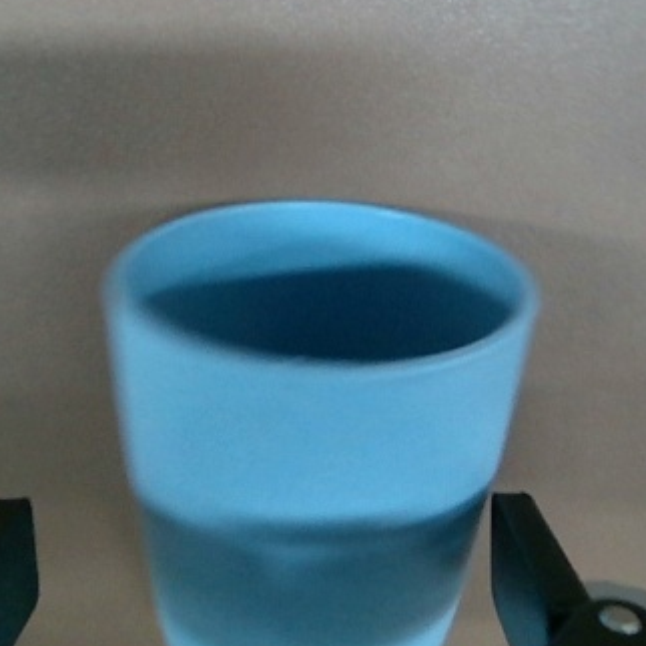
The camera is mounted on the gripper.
1. hmm, the cup seen at (315, 430)... left of my hand or right?
Right
2. How far should the fingers shift up or down, in the wrist frame, to be in line with the cup seen at (315, 430)? [cm]
3.2cm up
